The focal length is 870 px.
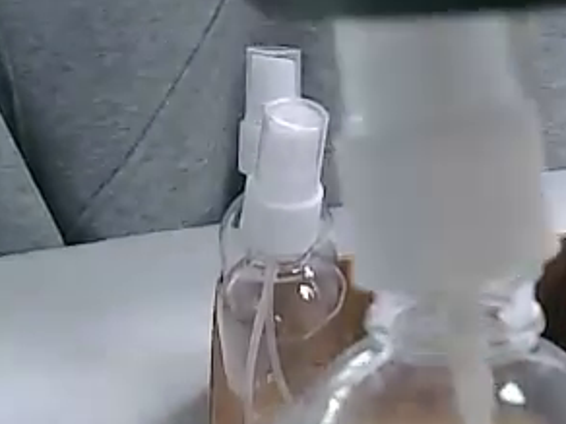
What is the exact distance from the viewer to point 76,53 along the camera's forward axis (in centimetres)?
45.8

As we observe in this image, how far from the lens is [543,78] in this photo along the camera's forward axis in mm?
514

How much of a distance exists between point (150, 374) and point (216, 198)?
135 millimetres

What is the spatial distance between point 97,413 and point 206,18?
0.200m

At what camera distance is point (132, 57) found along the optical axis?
463mm

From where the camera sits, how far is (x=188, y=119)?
48.5 cm

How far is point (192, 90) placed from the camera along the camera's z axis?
1.564 feet

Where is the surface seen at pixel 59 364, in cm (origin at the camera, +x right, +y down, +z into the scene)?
(-10.2, 7.1, 42.2)

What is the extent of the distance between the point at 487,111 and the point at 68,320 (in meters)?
0.391

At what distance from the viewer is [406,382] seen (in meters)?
0.100

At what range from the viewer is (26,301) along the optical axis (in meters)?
0.473

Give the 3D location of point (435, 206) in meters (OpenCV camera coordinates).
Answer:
(0.016, -0.001, 0.091)

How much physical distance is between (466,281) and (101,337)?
364 millimetres

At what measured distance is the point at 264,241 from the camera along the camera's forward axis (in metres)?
0.282

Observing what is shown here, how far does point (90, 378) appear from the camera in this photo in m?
0.411

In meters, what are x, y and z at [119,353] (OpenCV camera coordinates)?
(-0.076, 0.067, 0.425)

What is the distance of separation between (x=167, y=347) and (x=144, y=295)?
49 millimetres
